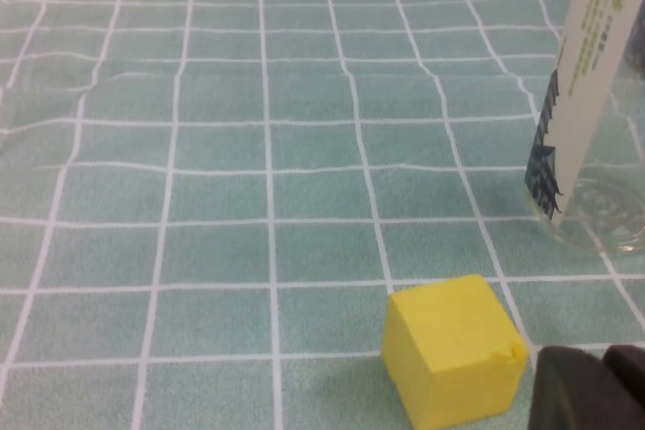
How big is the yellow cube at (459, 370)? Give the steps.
Real size ≈ 4.9 cm
Endpoints: (435, 283), (474, 420)
Size in the image = √((474 − 435)² + (420 − 283)²) = 142 px
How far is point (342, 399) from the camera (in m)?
0.257
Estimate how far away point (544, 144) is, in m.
0.319
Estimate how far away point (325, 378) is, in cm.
26.3
